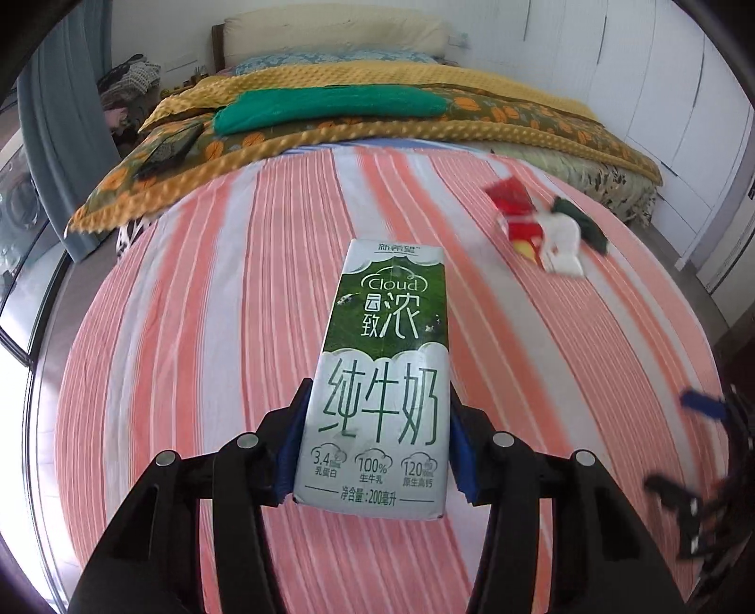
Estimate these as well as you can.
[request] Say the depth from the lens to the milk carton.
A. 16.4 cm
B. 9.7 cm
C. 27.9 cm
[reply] B.
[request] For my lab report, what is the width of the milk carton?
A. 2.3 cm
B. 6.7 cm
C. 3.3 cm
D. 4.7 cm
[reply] D.
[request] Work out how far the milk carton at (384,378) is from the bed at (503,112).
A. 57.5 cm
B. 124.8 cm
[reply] A.
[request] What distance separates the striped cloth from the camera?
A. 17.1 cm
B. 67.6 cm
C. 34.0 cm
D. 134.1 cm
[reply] A.
